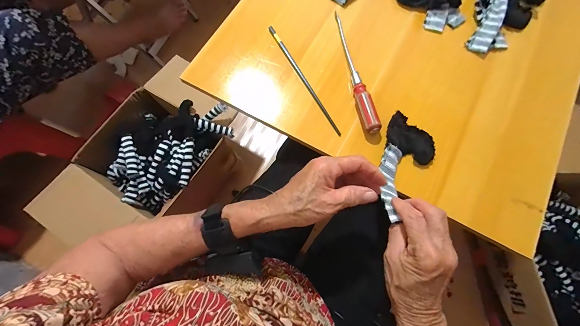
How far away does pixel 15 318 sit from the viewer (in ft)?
0.602

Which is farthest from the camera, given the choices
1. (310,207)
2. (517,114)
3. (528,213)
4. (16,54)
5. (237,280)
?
(16,54)

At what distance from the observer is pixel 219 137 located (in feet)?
2.295

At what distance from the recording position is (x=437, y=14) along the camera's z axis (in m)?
0.467

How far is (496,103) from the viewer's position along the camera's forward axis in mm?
421

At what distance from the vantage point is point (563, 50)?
449 millimetres

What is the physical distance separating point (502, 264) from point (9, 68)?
133.6 cm

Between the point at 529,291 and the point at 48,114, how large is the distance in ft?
5.571

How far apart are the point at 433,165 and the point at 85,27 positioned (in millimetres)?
1012

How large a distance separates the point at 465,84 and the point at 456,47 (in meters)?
0.078

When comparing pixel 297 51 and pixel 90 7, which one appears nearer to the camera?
pixel 297 51

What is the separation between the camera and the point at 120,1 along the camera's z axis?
117.2 cm

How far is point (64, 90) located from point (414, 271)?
1336 millimetres

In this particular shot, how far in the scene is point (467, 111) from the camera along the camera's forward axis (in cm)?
41.6

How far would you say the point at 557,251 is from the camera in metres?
0.659

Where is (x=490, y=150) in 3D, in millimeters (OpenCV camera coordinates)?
(308, -19, 399)

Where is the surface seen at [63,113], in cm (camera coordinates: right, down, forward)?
(-94.9, -20.9, 108.6)

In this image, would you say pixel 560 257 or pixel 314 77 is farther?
pixel 560 257

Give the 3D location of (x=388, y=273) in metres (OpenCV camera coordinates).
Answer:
(0.111, 0.124, 0.291)

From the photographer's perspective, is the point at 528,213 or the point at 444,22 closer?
the point at 528,213

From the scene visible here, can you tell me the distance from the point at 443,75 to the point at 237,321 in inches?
18.52

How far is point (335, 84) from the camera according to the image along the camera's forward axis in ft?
1.455

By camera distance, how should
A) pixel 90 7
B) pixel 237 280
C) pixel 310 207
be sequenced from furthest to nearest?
pixel 90 7
pixel 237 280
pixel 310 207
